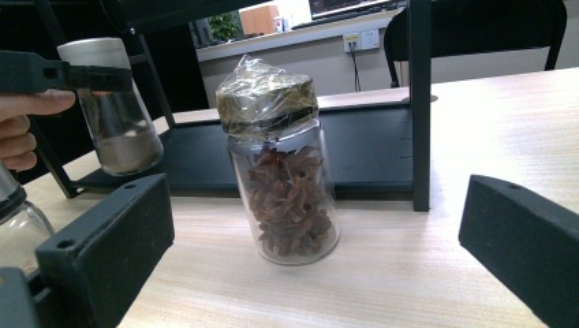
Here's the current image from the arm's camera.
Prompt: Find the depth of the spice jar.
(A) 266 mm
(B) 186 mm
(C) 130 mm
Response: (B) 186 mm

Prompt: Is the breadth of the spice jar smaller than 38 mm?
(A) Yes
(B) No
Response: (B) No

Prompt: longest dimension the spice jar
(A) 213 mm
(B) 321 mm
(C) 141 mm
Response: (C) 141 mm

